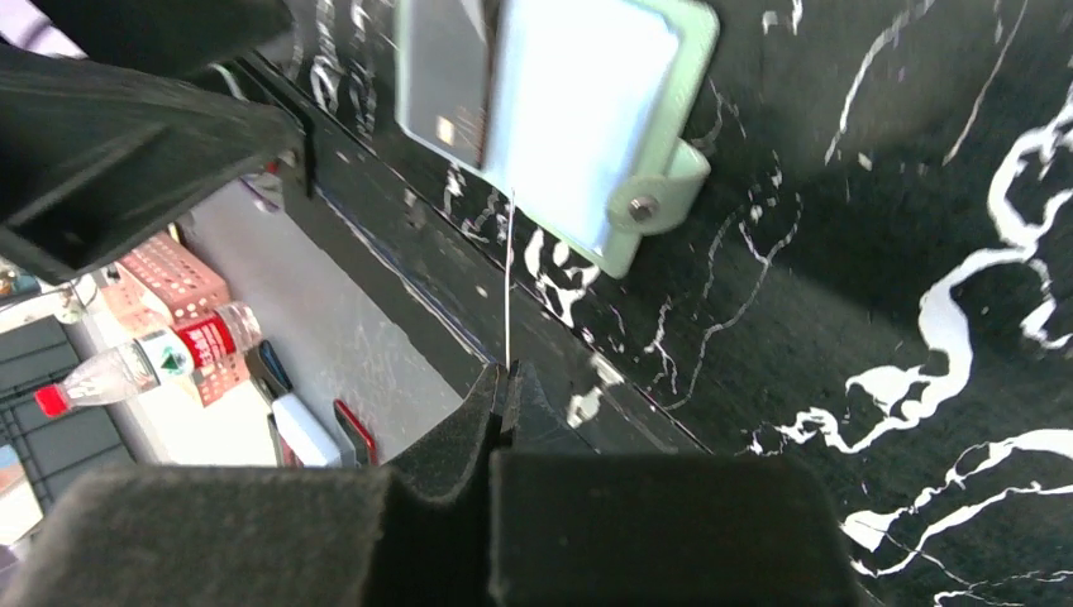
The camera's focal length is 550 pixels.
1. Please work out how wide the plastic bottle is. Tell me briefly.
Best guess: 5.8 cm.
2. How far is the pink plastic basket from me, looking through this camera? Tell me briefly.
Depth: 70.5 cm.
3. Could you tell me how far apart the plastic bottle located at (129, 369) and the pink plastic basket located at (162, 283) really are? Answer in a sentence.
I get 14.1 cm.
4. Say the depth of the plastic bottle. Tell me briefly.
Estimated at 61.2 cm.
